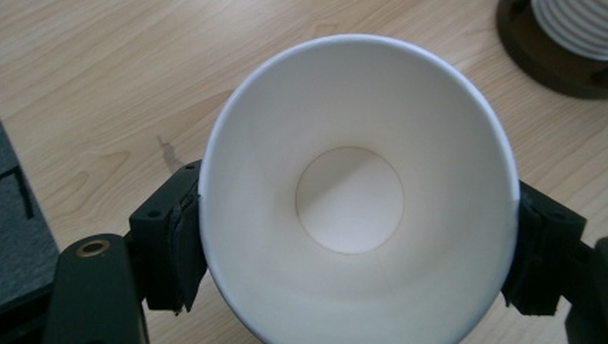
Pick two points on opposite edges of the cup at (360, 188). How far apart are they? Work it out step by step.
Actual span ~ 7.7 cm
Edges: (200, 188), (516, 188)
Span in pixels = 516 - 200 = 316 px
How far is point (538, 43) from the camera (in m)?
0.192
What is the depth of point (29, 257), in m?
0.681
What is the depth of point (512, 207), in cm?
7.4
